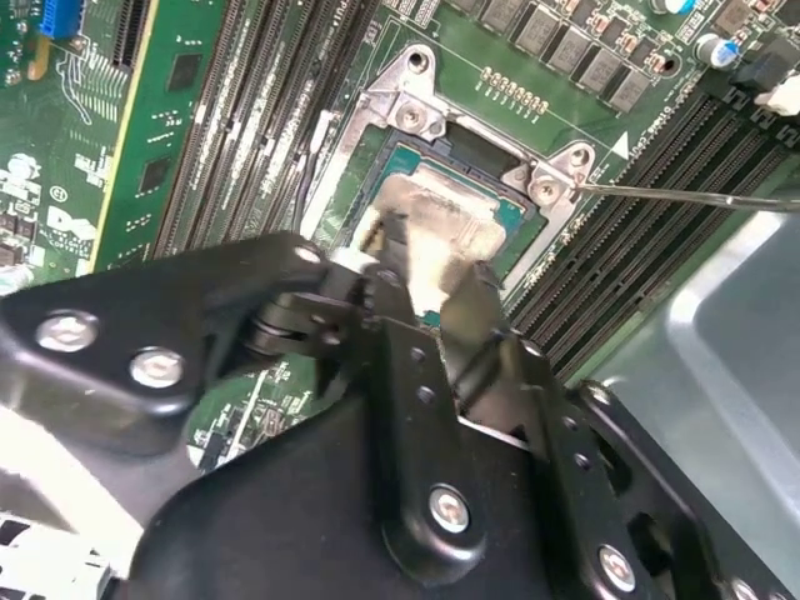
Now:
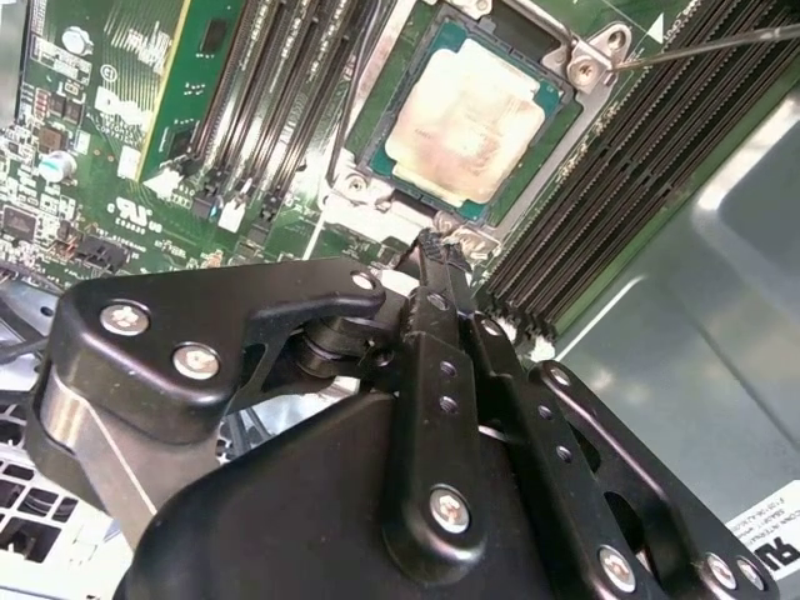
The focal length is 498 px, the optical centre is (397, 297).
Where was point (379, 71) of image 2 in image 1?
[333, 190]
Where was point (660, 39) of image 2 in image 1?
[625, 155]
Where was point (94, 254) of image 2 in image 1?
hidden
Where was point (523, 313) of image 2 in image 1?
hidden
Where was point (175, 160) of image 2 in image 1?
hidden
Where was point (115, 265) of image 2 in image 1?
hidden
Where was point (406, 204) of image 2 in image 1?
hidden
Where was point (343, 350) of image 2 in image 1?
moved
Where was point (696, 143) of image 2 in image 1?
[669, 251]
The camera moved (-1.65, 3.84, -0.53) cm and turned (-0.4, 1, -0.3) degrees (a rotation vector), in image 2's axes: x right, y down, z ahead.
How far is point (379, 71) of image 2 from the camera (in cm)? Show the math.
Match in image 1: (333, 190)
Lens distortion: small
Without the rotation = (333, 190) rotated by (0.4, -1, 0.3) degrees = (325, 186)
Parallax in y = 186 - 71 = 115 px
Pixels from centre = 186 - 297 = -111 px
Depth = (focal length · move down - pixels from centre · move ahead) / parallax = (498 · 3.84 - (-111) · (-0.53)) / 115 = (1912.32 - 58.83) / 115 = 1853.49 / 115 = 16.1 cm
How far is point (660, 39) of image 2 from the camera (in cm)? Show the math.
Match in image 1: (625, 155)
Lens distortion: small
Without the rotation = (625, 155) rotated by (0.4, -1, 0.3) degrees = (616, 154)
Parallax in y = 154 - 39 = 115 px
Pixels from centre = 154 - 297 = -143 px
Depth = (focal length · move down - pixels from centre · move ahead) / parallax = (498 · 3.84 - (-143) · (-0.53)) / 115 = (1912.32 - 75.79) / 115 = 1836.53 / 115 = 16.0 cm
